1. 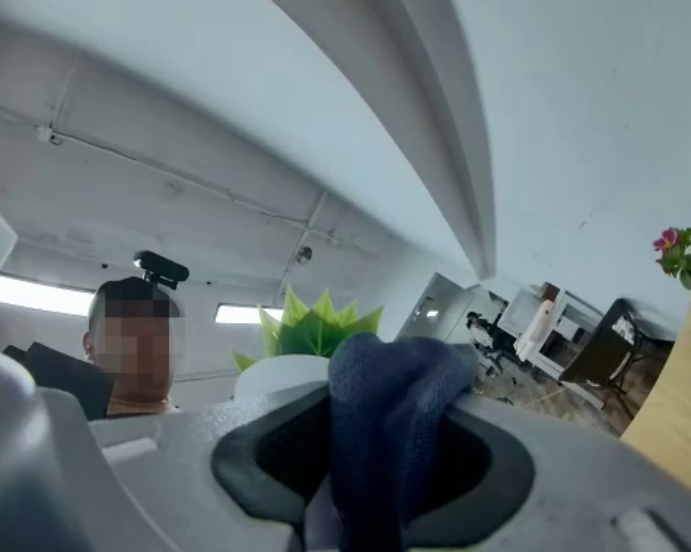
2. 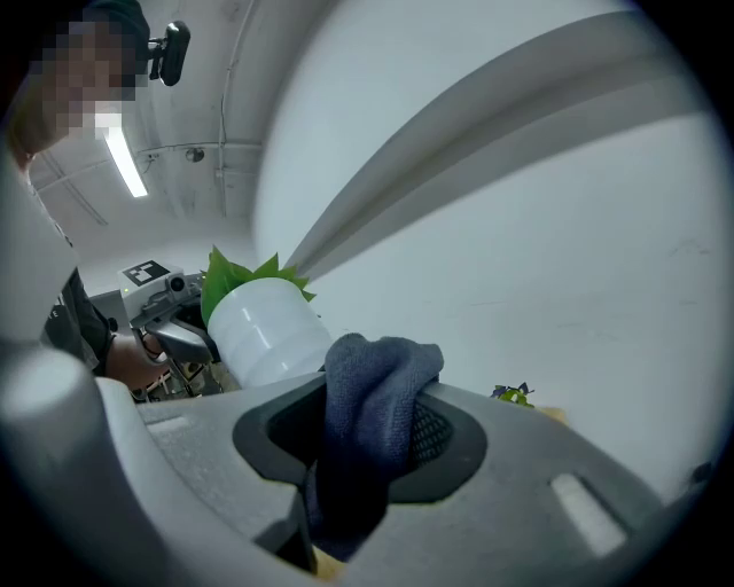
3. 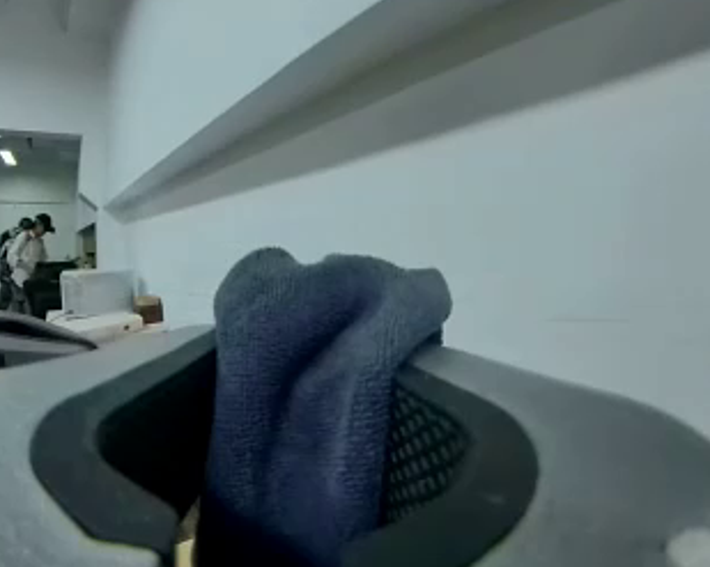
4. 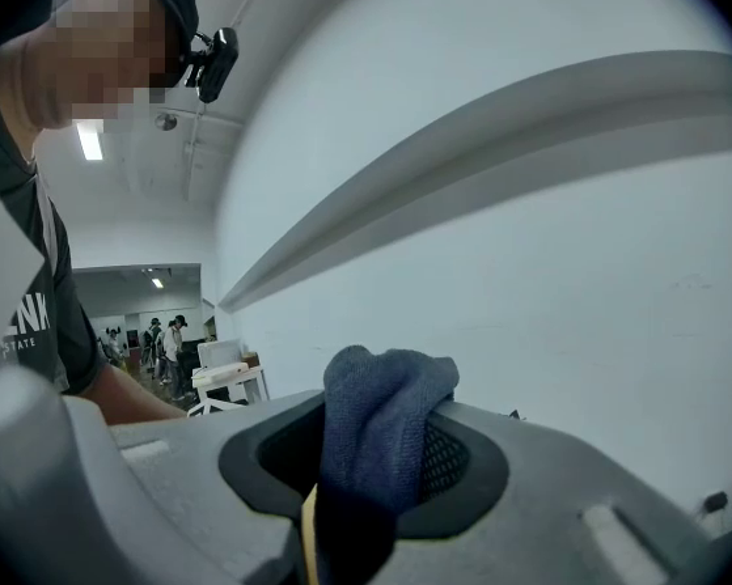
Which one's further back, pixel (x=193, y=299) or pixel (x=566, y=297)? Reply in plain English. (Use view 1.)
Measured from the camera, the farther of pixel (x=193, y=299) and pixel (x=566, y=297) is pixel (x=193, y=299).
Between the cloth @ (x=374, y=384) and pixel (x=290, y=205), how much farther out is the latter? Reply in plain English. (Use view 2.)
The extra depth of pixel (x=290, y=205) over the cloth @ (x=374, y=384) is 0.79 metres.
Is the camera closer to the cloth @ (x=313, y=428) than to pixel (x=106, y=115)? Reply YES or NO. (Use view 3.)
YES.
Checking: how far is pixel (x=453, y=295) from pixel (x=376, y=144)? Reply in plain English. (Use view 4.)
The straight-line distance between pixel (x=453, y=295) and pixel (x=376, y=144) is 0.42 metres.
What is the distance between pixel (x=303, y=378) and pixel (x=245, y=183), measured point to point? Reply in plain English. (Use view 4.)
In the real scene, pixel (x=303, y=378) and pixel (x=245, y=183) are separated by 1.37 metres, point to point.
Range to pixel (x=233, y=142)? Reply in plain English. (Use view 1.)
Pixel (x=233, y=142) lies at roughly 1.55 metres from the camera.
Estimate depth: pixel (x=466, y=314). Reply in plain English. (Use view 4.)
Pixel (x=466, y=314) appears at a camera distance of 0.46 metres.
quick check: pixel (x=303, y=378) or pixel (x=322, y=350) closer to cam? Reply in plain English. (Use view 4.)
Checking pixel (x=303, y=378) against pixel (x=322, y=350), the one with less depth is pixel (x=322, y=350).
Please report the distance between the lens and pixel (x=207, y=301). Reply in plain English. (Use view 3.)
Pixel (x=207, y=301) lies at roughly 1.26 metres from the camera.
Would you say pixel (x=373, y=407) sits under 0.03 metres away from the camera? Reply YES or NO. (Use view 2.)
NO.
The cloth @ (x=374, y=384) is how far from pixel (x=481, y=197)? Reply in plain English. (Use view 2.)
The direct distance between pixel (x=481, y=197) and the cloth @ (x=374, y=384) works out to 0.47 metres.
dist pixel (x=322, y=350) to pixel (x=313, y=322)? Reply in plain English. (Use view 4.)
The direct distance between pixel (x=322, y=350) and pixel (x=313, y=322) works out to 0.14 metres.
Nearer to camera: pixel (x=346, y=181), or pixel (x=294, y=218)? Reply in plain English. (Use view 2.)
In the comparison between pixel (x=346, y=181) and pixel (x=294, y=218), the closer to the camera is pixel (x=346, y=181).
